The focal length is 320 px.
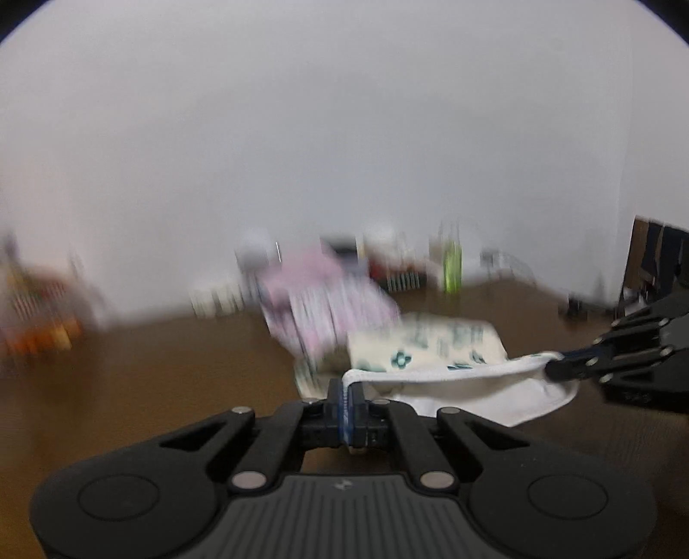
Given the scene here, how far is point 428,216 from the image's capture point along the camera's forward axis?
0.68 meters

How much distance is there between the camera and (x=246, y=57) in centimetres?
44.9

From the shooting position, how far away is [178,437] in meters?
0.07

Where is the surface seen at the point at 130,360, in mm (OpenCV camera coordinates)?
(-334, 79, 417)

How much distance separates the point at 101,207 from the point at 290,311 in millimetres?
453

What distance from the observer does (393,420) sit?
0.09 metres

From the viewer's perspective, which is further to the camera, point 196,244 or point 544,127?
point 544,127

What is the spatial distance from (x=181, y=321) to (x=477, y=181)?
0.72 meters

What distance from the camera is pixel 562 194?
0.76 metres

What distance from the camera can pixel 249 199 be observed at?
0.56 m

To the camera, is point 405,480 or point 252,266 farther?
point 252,266

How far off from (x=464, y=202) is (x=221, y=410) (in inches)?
26.34

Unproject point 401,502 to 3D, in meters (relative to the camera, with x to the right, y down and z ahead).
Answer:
(0.011, 0.037, 0.053)

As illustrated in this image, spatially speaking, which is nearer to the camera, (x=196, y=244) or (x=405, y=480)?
(x=405, y=480)

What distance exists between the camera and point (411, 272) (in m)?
0.63

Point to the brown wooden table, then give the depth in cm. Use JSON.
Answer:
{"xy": [151, 379], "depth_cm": 37.4}

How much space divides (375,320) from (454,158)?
0.48 meters

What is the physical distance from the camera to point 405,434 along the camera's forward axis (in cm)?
8.1
